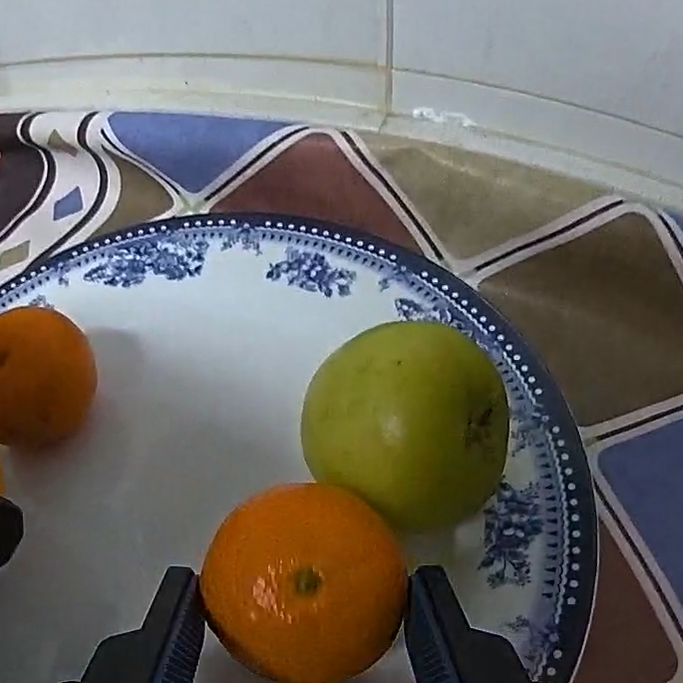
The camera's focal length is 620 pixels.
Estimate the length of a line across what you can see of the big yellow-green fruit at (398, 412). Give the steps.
Real size: about 4.8 cm
Endpoints: (321, 365), (501, 475)
Apparent size = sqrt((501 - 321)^2 + (475 - 365)^2) = 211 px
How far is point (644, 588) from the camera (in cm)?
13.9
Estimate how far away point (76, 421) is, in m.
0.168
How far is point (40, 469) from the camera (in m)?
0.170
